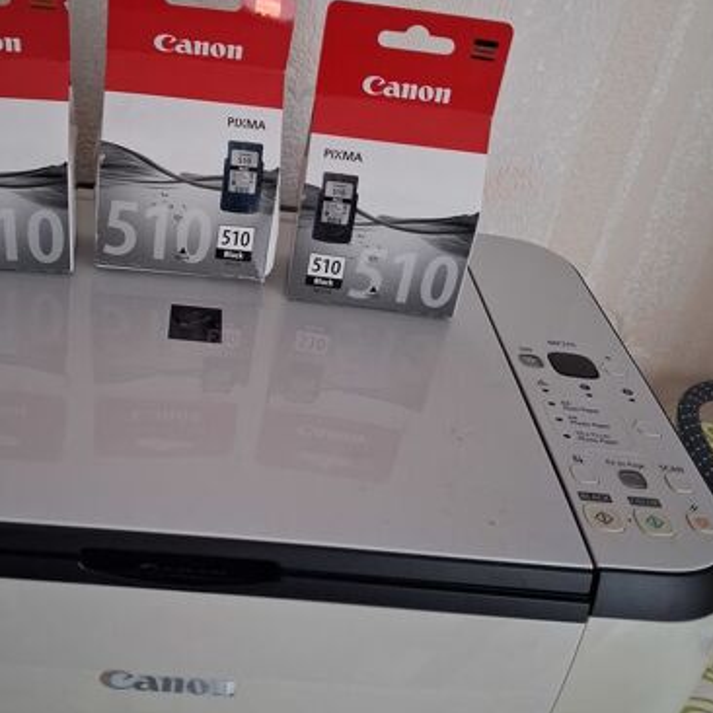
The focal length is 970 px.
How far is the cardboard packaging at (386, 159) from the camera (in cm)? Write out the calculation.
Edge pixels: (418, 9), (376, 309)
Actual size ≈ 15.0 cm
Size in pixels = √((418 − 376)² + (309 − 9)²) = 303 px
Distance = focal length × actual size ÷ size in pixels = 970 × 15.0 ÷ 303 = 48.0 cm
